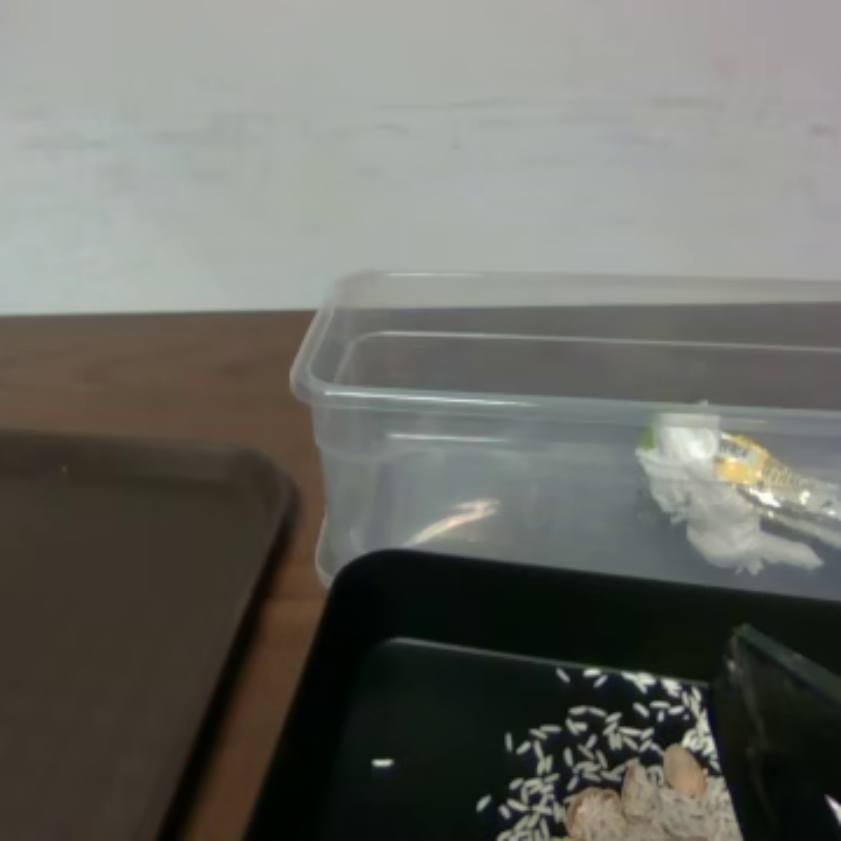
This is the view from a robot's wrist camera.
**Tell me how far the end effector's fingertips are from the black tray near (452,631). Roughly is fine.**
22 centimeters.

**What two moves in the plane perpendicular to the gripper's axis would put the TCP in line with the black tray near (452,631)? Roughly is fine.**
5 centimeters to the right, then 14 centimeters down.

